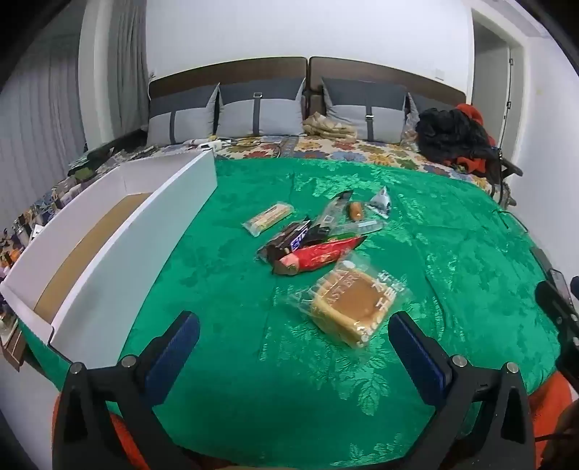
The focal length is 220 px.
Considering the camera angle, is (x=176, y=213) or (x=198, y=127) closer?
(x=176, y=213)

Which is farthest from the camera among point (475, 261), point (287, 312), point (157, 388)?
point (475, 261)

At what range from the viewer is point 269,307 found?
0.26 meters

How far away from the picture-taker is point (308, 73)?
1163 millimetres

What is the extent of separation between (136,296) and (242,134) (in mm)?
1255

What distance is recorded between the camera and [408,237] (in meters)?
0.36

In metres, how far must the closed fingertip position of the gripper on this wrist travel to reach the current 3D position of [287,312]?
0.13

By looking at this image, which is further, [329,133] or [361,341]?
[329,133]

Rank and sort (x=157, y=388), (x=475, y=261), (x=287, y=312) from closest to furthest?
(x=157, y=388)
(x=287, y=312)
(x=475, y=261)

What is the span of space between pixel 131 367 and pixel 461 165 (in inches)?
57.19

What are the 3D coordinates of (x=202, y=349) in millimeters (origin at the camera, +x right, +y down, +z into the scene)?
(-98, 111, 211)

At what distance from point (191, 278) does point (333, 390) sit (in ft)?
0.76

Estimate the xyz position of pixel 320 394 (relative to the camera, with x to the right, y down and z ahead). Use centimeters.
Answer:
(2.7, 14.0, 17.8)

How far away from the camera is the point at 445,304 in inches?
9.83

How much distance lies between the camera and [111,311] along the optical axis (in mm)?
183

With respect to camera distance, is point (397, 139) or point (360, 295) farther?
point (397, 139)

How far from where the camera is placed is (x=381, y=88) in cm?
109.8

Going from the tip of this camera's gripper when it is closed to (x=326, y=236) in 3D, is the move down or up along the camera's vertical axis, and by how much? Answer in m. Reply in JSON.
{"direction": "up", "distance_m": 0.051}

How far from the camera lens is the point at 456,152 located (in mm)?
957

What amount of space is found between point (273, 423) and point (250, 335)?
10.1 centimetres

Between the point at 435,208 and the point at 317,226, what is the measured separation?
0.34 m

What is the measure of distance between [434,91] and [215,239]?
1.81 metres

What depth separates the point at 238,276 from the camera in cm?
29.7

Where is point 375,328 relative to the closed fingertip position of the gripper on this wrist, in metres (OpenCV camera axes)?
(0.077, 0.039, 0.054)

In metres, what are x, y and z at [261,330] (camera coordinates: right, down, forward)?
(-0.033, 0.092, 0.234)

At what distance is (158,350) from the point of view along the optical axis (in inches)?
2.76

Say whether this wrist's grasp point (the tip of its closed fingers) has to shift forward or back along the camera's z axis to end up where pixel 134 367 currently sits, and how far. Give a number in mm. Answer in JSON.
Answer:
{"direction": "back", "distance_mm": 74}
